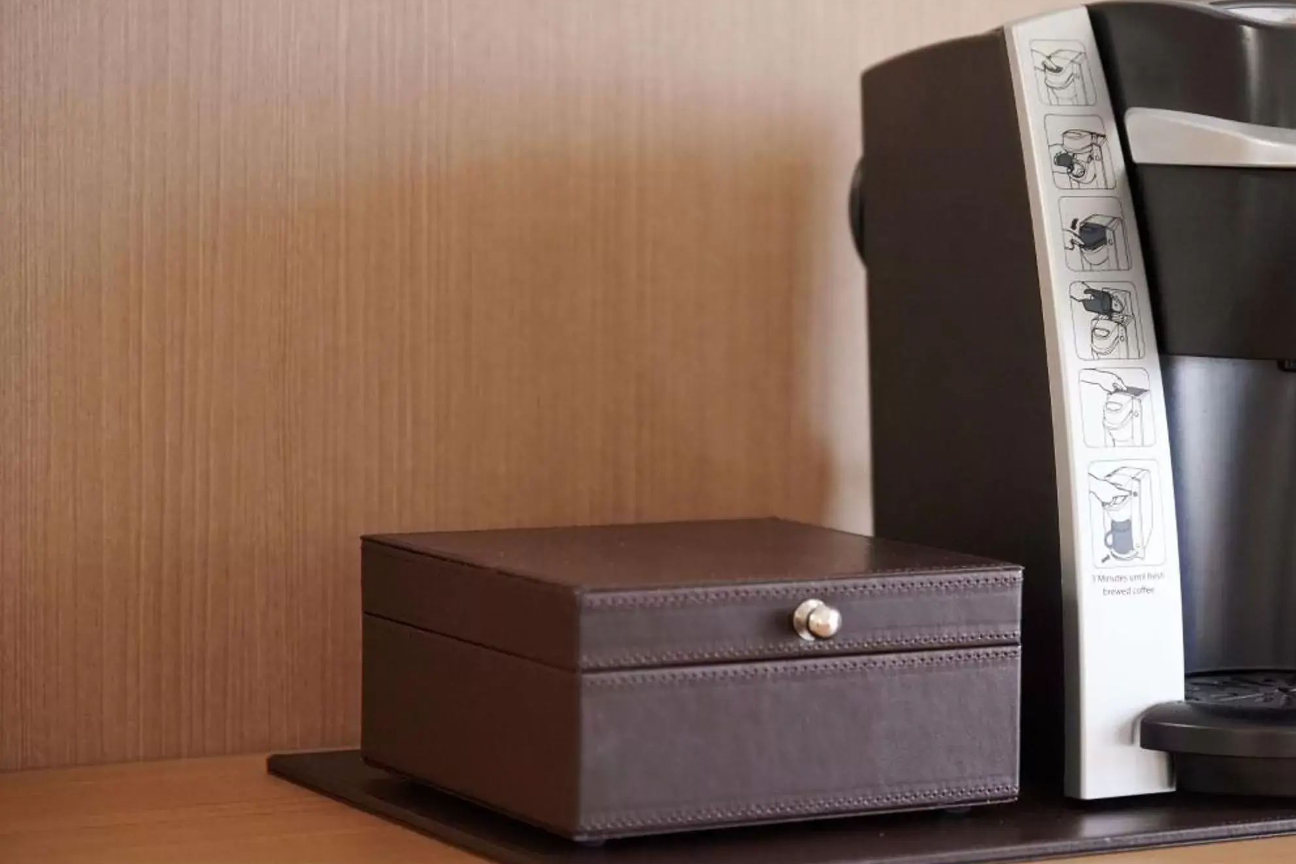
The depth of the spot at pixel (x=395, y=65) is 1231mm.
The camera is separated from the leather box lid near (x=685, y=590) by 1028mm.
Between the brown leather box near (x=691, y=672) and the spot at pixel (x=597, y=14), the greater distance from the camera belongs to the spot at pixel (x=597, y=14).
